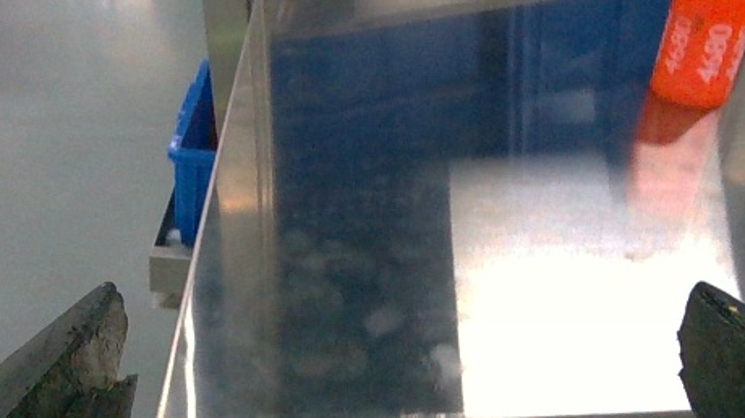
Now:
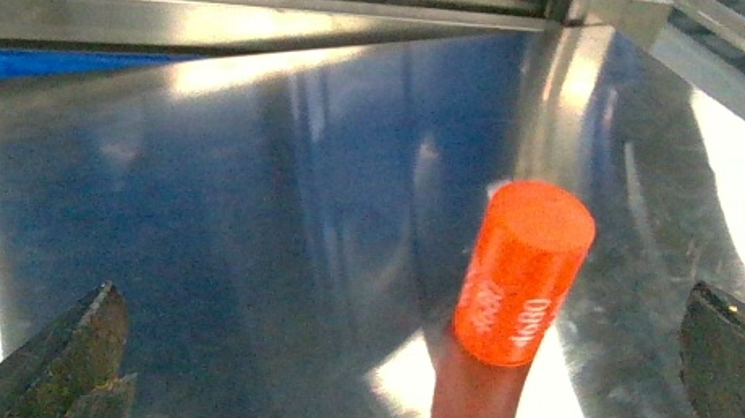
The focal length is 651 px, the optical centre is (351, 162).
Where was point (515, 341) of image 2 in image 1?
[702, 74]
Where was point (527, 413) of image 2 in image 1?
[709, 128]
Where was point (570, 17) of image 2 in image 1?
out of view
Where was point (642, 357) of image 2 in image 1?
out of view
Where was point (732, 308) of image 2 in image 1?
on the gripper
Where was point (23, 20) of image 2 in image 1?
out of view
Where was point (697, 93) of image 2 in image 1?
out of view
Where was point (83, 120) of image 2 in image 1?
out of view
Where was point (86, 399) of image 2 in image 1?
on the gripper
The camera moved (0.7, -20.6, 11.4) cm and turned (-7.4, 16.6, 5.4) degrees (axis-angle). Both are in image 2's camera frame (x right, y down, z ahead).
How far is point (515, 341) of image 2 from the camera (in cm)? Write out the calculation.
Same point in image 1: (702, 74)
Lens distortion: small
With the camera's turn undone = (702, 74) rotated by (7.4, -16.6, -5.4) degrees = (480, -23)
Shift in y = -23 - 341 = -364 px
Pixels from centre = -23 - 162 = -185 px
Depth = (focal length * move down - pixels from centre * move ahead) / shift = (651 * (-20.6) - (-185) * 11.4) / (-364) = (-13410.6 - (-2109)) / (-364) = -11301.6 / (-364) = 31.0 cm
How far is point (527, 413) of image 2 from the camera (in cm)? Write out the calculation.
Same point in image 1: (709, 128)
Lens distortion: small
With the camera's turn undone = (709, 128) rotated by (7.4, -16.6, -5.4) degrees = (488, 28)
Shift in y = 28 - 413 = -385 px
Pixels from centre = 28 - 162 = -134 px
Depth = (focal length * move down - pixels from centre * move ahead) / shift = (651 * (-20.6) - (-134) * 11.4) / (-385) = (-13410.6 - (-1527.6)) / (-385) = -11883 / (-385) = 30.9 cm
